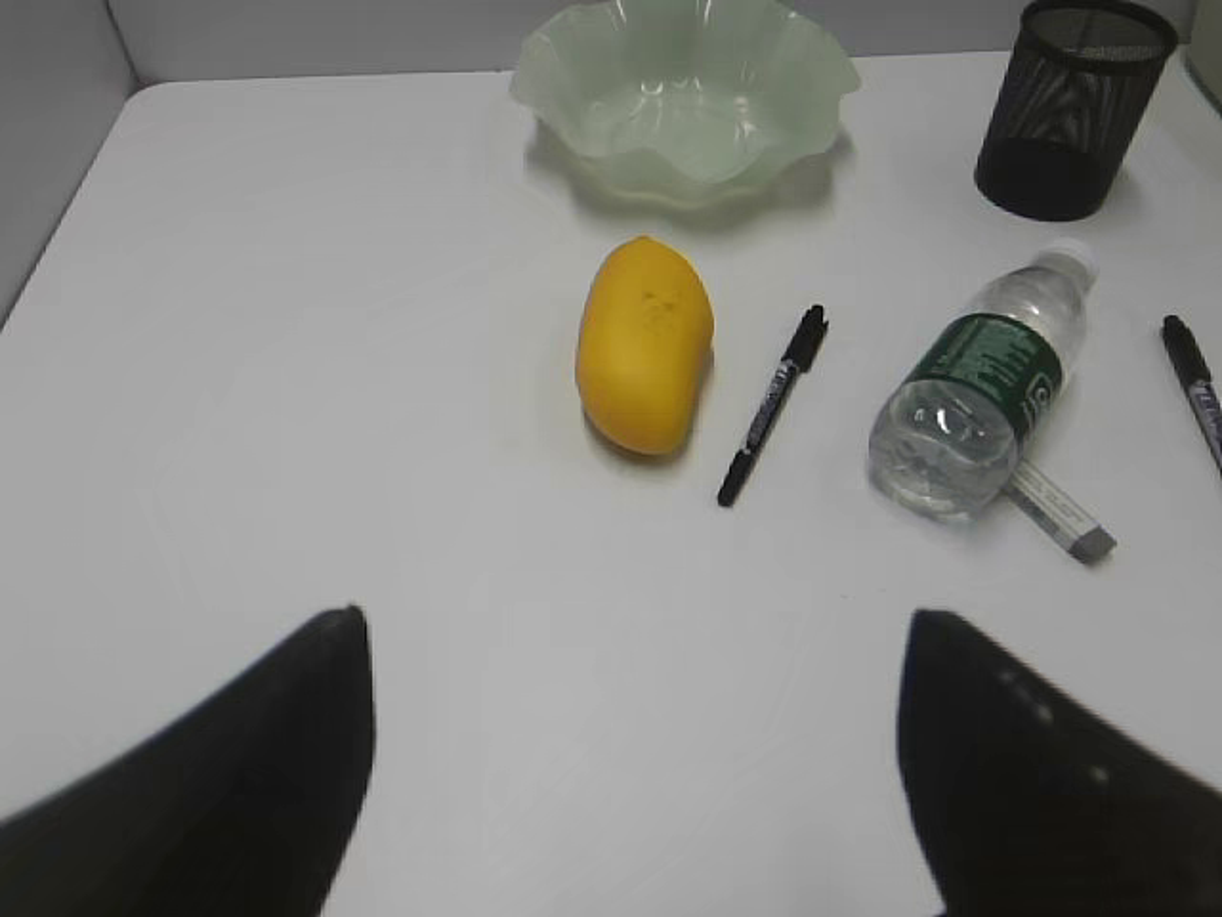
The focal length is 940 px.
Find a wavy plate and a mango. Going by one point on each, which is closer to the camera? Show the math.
Wavy plate: at (688, 98), depth ≈ 65.8 cm
Mango: at (648, 344), depth ≈ 43.1 cm
Depths: 43.1 < 65.8
Closer to the camera: mango
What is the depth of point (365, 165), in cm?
61.3
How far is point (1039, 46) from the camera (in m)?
0.51
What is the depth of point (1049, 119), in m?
0.53
